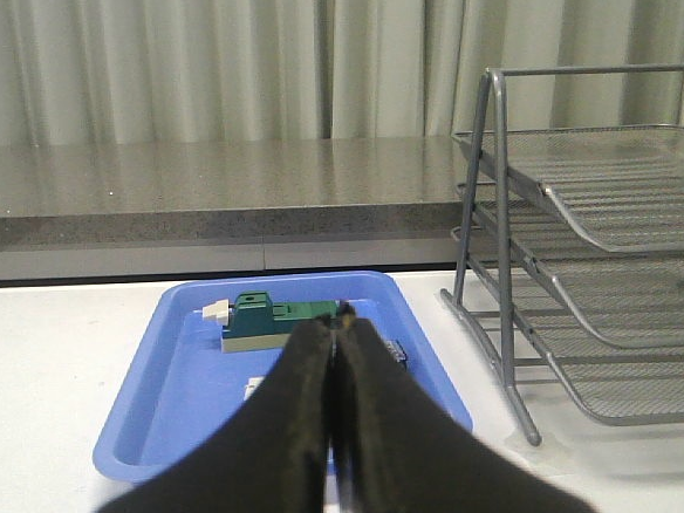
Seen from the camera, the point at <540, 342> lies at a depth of 438 millimeters.
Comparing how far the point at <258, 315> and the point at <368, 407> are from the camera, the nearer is the point at <368, 407>.
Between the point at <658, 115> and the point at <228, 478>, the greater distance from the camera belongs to the point at <658, 115>.
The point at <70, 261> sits 745 millimeters from the camera.
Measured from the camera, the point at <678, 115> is 1300 millimeters away.
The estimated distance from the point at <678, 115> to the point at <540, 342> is 1122 millimeters.
